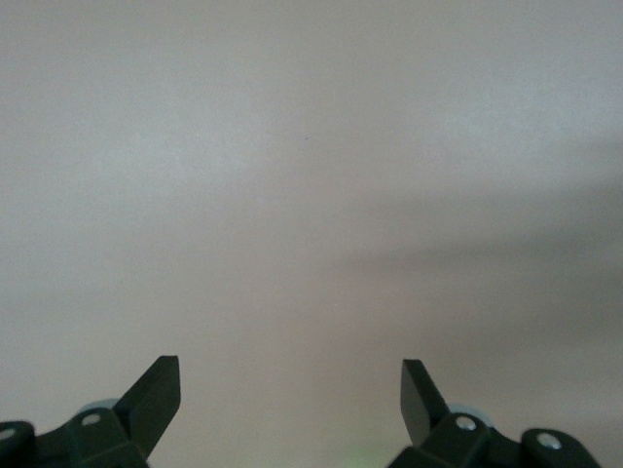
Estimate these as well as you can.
I want to know how far the point at column 511, row 350 is from the camera. Answer in centimetres. Round it. Don't use digits. Answer: Sixty-four centimetres.
I want to know how far the point at column 594, row 327 is from the camera. Answer in centimetres. Round it. Don't use digits. Answer: Sixty-four centimetres.
I want to know how far the point at column 416, row 112 is from the camera. Answer in centimetres. Round it. Don't use digits. Answer: Fifty-eight centimetres.
I want to know how far the point at column 295, row 55 is from the camera. Answer in centimetres. Round it. Don't use digits. Answer: Fifty-six centimetres.
I want to know how far the point at column 395, row 54 is from the camera. Answer in centimetres. Round it. Don't use digits. Answer: Fifty-six centimetres.
I want to know how far the point at column 161, row 84 is from the camera. Answer in centimetres. Round it. Don't use digits. Answer: Fifty-six centimetres.
Let me know whether the point at column 54, row 433 is farther from the camera than 26 centimetres. Answer: Nope.
How far are the point at column 54, row 433 and the point at column 511, row 350 from each other in centimetres? Round it. Don't use digits. Answer: Sixty-nine centimetres.
